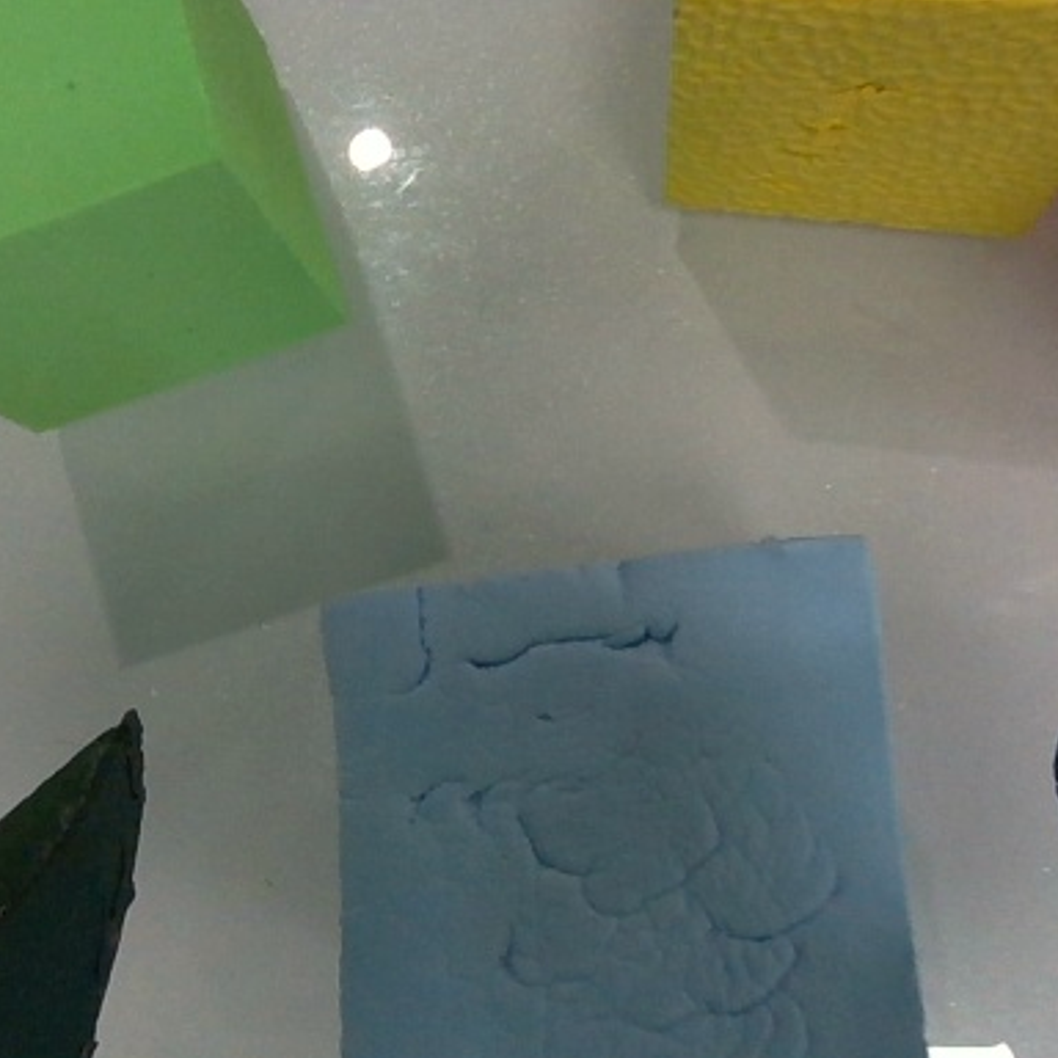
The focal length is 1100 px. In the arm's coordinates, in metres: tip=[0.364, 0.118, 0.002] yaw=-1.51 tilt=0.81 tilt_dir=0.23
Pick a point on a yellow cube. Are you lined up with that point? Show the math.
Yellow cube: pixel (932, 15)
Where the gripper would land, going straight down: (560, 748)
Error right in the image ≈ 0.047 m
Error up in the image ≈ 0.089 m
Image right, in the arm's axes = (cos(yaw), sin(yaw)) = (cos(-1.51), sin(-1.51)) = (0.061, -0.998)
Image up, in the arm's axes = (-sin(yaw), cos(yaw)) = (0.998, 0.061)
Move = error right × image right + error up × image up = 0.047 × (0.061, -0.998) + 0.089 × (0.998, 0.061) = (0.092, -0.041) m
Goal = tip + move = (0.364, 0.118) + (0.092, -0.041) = (0.456, 0.077) m
Distance to move = √(0.092² + (-0.041)²) = 0.101 m
Lined up (within 0.02 m)? 0.101 ≥ 0.02, so no
